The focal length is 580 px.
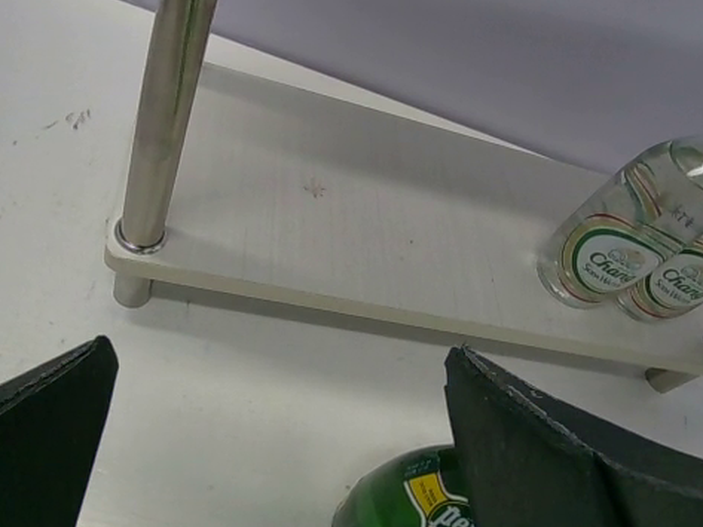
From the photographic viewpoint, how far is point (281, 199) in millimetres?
399

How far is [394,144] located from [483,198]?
0.277 feet

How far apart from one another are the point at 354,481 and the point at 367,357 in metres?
0.094

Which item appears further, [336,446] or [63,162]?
[63,162]

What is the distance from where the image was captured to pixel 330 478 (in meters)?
0.367

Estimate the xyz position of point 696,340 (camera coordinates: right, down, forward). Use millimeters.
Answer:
(277, 63, 488)

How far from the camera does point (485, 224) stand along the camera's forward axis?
46.7cm

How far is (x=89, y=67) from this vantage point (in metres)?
0.489

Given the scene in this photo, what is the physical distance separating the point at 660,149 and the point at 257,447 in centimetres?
31.5

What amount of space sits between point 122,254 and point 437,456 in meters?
0.205

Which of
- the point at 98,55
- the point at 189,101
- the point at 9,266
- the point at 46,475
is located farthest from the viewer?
the point at 98,55

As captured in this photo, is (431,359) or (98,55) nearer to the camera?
(431,359)

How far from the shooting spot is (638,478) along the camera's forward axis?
2.76 inches

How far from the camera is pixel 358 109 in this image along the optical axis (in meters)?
0.493

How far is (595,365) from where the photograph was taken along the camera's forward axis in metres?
0.520

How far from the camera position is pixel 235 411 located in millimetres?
367

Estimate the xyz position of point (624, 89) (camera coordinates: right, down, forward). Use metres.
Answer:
(0.276, -0.176, 0.620)

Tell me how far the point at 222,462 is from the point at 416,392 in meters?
0.155

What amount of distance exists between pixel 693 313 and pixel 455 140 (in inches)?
9.68

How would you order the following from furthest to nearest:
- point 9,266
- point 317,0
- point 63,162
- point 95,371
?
point 317,0 → point 63,162 → point 9,266 → point 95,371

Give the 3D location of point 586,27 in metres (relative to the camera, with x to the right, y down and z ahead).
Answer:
(0.218, -0.220, 0.569)

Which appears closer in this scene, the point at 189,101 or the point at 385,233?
the point at 189,101

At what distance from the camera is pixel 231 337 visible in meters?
0.396
